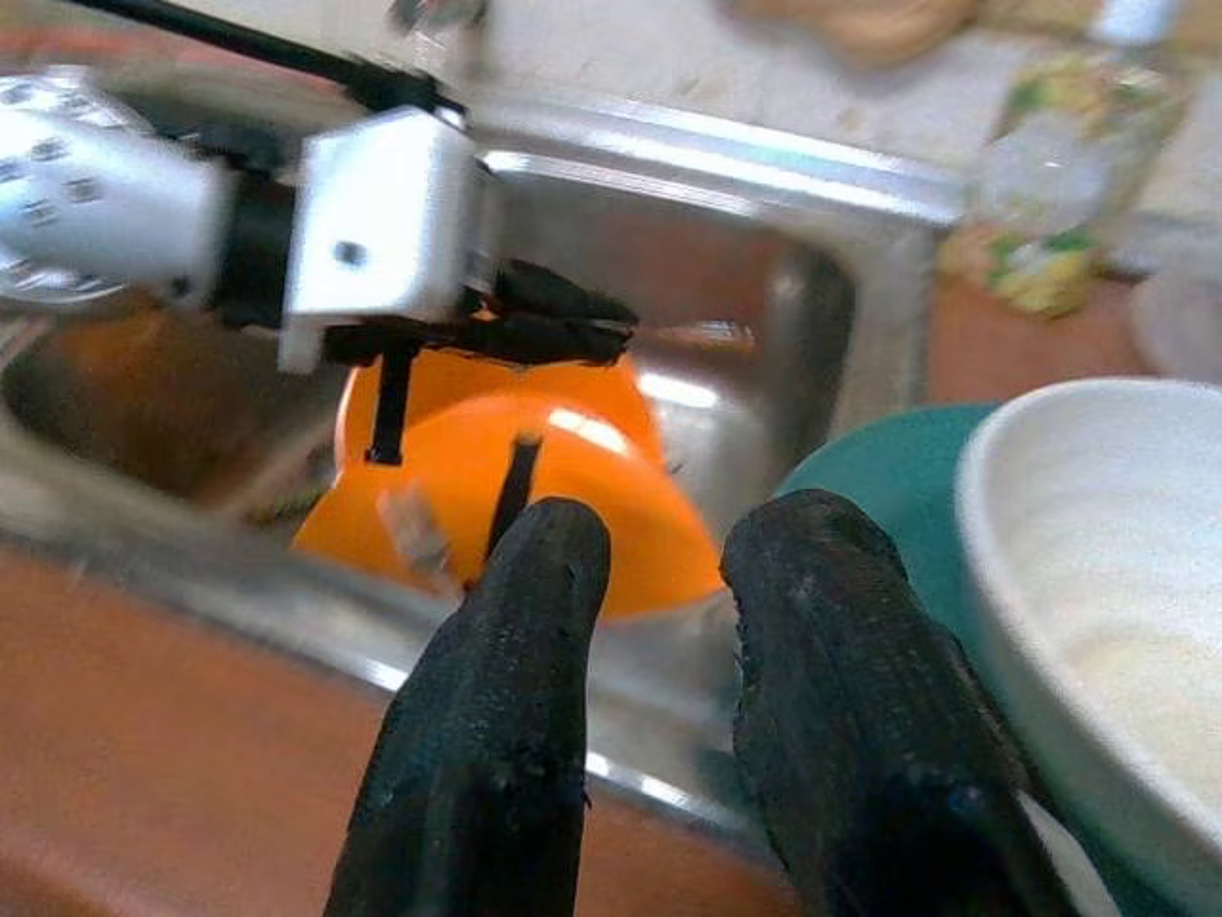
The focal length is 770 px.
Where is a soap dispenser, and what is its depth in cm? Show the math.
Position in the image: (1089, 119)
Edge pixels: (1005, 108), (1145, 178)
Size in the image = sqrt((1145 - 1005)^2 + (178 - 108)^2) = 157 px
Physical size ≈ 7.7 cm
Depth = focal length * physical size / size in the image = 770 * 7.7 / 157 = 37.8 cm
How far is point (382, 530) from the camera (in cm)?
43.0
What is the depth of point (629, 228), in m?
0.546
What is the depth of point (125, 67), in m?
0.648
